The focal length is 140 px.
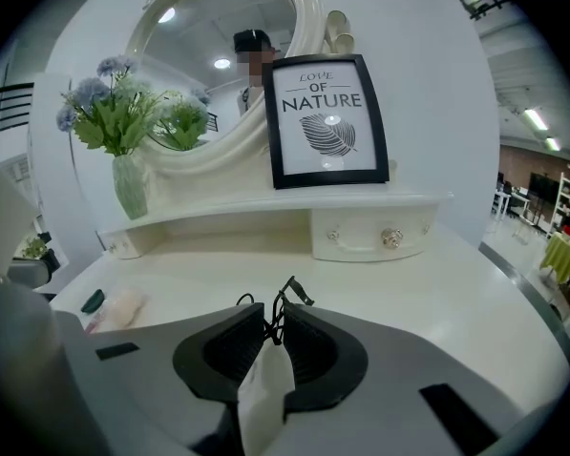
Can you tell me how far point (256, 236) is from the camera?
0.27 m

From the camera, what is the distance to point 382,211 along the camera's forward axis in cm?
14.1

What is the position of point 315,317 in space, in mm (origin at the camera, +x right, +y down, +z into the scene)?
(19, 53, 77)

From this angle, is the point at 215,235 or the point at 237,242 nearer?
the point at 237,242

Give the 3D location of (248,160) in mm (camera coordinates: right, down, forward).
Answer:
(-65, -123, 246)

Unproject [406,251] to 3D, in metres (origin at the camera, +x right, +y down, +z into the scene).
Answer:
(0.155, 0.028, 0.153)

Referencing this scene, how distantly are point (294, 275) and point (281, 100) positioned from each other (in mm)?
235

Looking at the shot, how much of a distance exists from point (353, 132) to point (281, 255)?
19.8cm

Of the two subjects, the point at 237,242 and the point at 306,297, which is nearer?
the point at 306,297

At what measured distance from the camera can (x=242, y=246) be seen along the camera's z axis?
0.25m

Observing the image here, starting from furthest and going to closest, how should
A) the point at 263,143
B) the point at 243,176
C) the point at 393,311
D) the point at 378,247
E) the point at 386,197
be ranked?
the point at 243,176 > the point at 263,143 > the point at 378,247 > the point at 386,197 > the point at 393,311

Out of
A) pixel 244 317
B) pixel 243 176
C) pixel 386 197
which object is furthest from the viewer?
pixel 243 176

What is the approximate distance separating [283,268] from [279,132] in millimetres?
182

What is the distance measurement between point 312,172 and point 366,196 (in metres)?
0.07

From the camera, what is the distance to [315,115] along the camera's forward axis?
0.16 m

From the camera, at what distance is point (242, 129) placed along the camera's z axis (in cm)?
21.1

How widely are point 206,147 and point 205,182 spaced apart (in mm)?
72

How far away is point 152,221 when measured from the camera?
0.611 feet

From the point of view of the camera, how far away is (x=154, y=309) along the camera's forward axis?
12.6 cm

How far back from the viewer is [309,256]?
20.0 centimetres

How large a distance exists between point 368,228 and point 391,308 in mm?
87

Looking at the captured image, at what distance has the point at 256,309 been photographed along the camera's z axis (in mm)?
93
